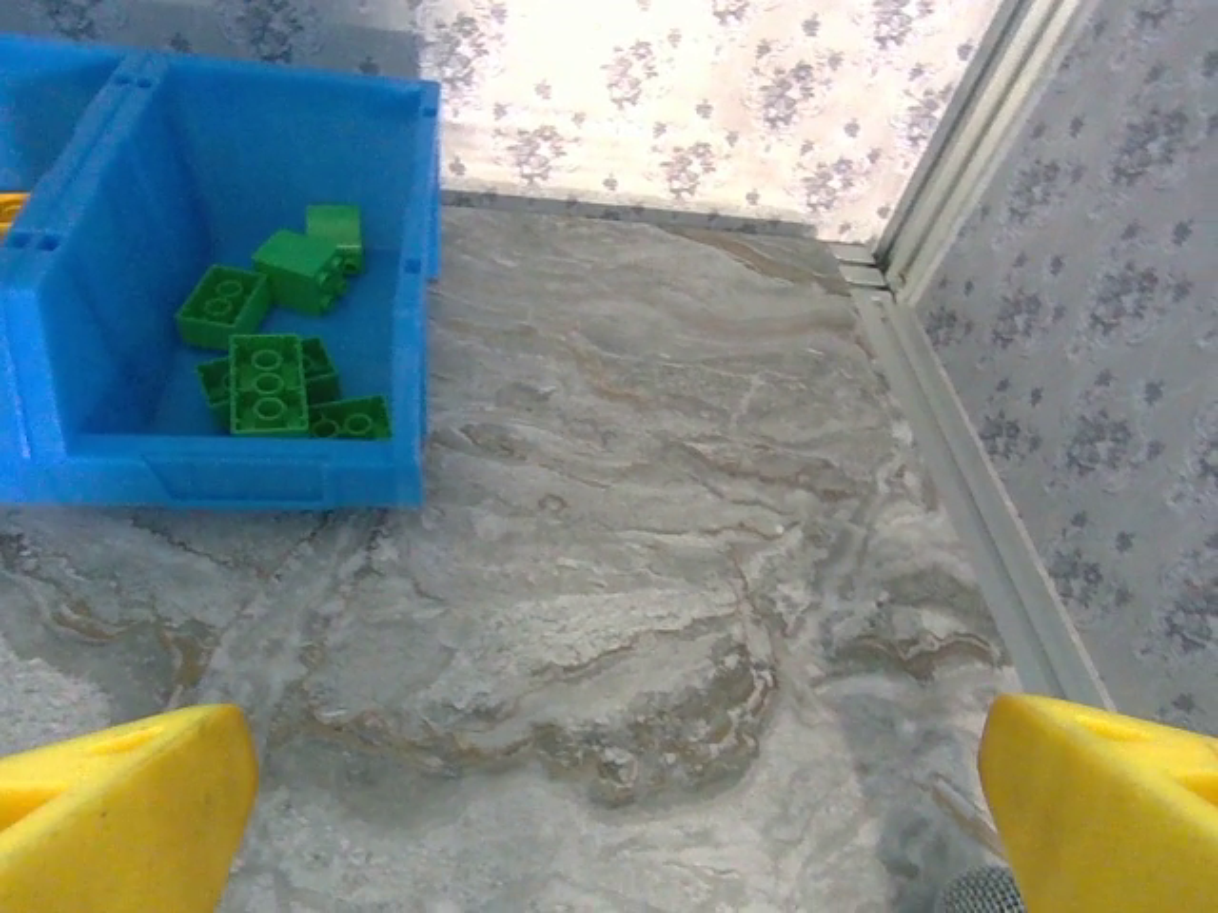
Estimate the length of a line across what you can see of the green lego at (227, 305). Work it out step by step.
Actual span ≈ 5.5 cm
Edges: (197, 348), (252, 272)
Span in pixels = sqrt((252 - 197)^2 + (348 - 272)^2) = 94 px
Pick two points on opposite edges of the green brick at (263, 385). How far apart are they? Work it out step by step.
Actual span ≈ 3.2 cm
Edges: (233, 385), (303, 385)
Span in pixels = 303 - 233 = 70 px
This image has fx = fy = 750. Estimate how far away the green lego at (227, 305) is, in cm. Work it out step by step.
Depth = focal length * actual span / span in pixels = 750 * 5.5 / 94 = 43.9 cm
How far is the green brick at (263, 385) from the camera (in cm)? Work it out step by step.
Depth = focal length * actual span / span in pixels = 750 * 3.2 / 70 = 34.3 cm
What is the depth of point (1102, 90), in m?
0.454
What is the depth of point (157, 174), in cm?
37.6
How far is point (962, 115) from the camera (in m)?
0.543
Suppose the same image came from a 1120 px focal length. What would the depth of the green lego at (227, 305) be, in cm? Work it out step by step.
Depth = focal length * actual span / span in pixels = 1120 * 5.5 / 94 = 65.5 cm
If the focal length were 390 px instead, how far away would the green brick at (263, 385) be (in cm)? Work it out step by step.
Depth = focal length * actual span / span in pixels = 390 * 3.2 / 70 = 17.8 cm
